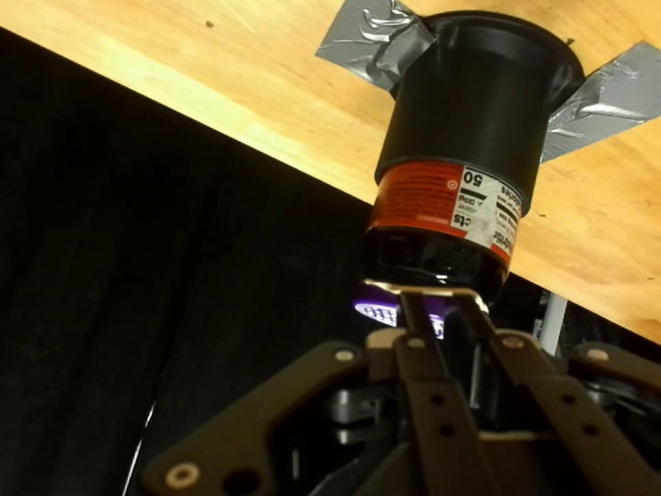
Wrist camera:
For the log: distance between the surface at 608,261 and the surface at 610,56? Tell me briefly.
The distance separating the surface at 608,261 and the surface at 610,56 is roughly 33 cm.
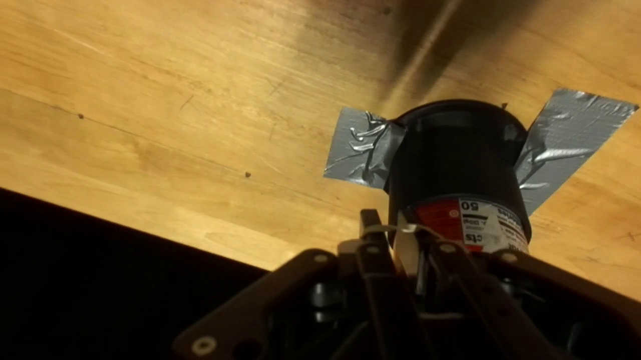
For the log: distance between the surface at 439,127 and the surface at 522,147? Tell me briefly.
The distance separating the surface at 439,127 and the surface at 522,147 is roughly 6 cm.
